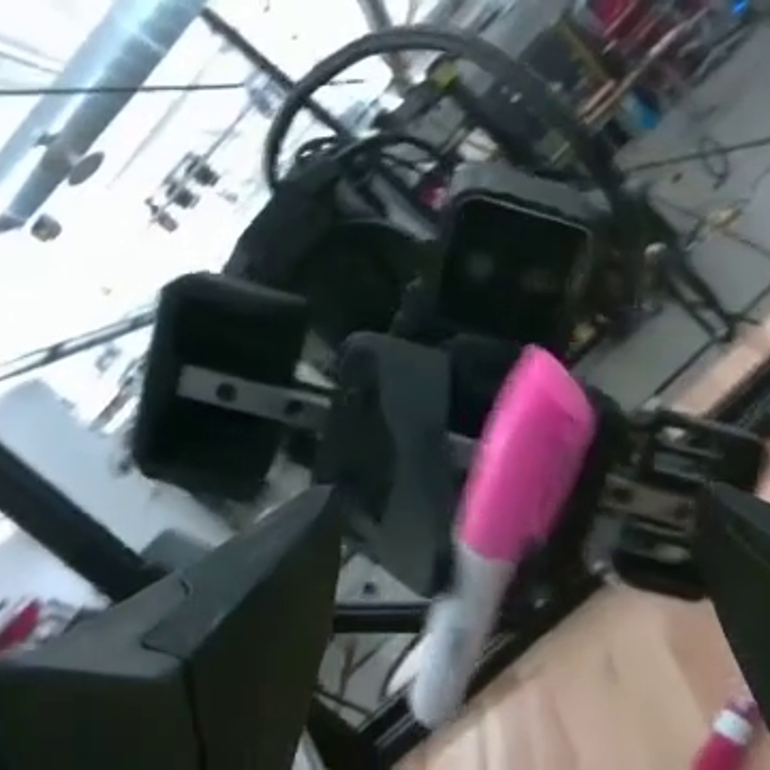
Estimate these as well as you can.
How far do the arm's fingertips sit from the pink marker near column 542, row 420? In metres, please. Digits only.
0.015
